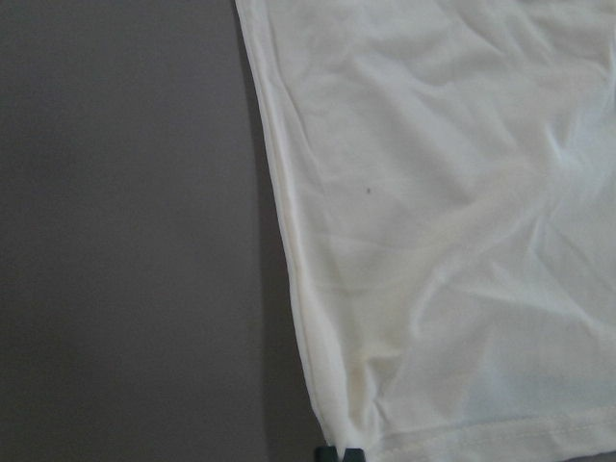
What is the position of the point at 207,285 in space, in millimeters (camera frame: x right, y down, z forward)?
(-43, 22, 188)

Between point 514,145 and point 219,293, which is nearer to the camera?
point 219,293

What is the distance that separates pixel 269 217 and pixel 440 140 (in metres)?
0.09

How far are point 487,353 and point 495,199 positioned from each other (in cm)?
7.1

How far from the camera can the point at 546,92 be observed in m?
0.22

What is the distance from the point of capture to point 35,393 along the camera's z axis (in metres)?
0.17

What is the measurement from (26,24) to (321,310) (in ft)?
0.59

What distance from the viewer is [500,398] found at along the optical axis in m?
0.20

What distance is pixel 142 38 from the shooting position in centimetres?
20.1

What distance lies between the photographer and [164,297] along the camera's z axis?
0.608 ft

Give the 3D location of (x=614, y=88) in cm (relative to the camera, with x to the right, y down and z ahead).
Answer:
(15.2, -7.3, 22.2)

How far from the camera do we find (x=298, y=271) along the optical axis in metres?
0.19

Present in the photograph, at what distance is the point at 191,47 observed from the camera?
7.99 inches

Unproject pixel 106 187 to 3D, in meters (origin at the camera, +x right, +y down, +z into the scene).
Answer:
(-0.085, -0.020, 0.189)

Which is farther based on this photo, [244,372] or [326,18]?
[326,18]

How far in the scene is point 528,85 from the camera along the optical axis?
8.71 inches

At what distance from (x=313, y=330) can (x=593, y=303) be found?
13.5cm

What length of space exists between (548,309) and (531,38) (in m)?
0.13

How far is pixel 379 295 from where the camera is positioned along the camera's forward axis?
0.20 meters

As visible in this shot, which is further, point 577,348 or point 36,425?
point 577,348

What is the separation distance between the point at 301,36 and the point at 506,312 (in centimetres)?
15.8
